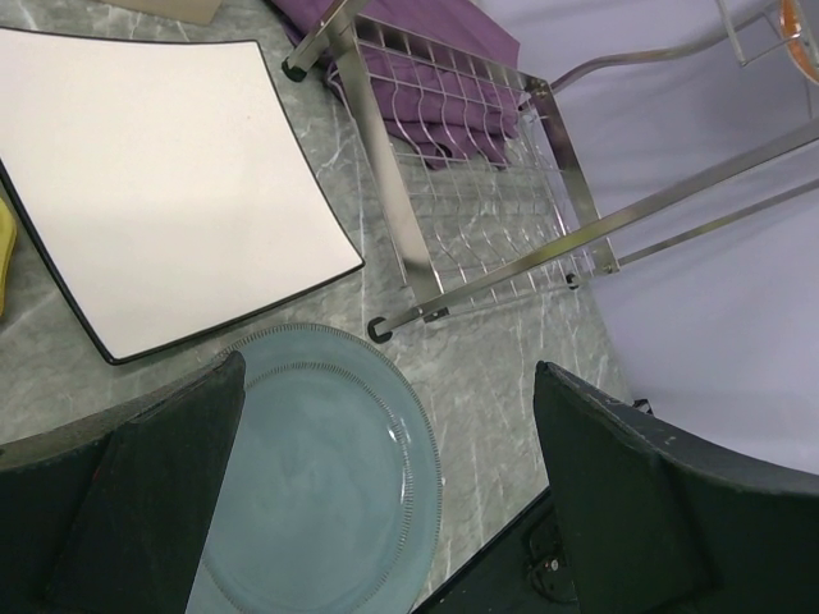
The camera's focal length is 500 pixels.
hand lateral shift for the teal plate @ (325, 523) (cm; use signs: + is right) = -5.1
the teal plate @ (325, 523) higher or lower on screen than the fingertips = lower
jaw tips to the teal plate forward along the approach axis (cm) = 2.3
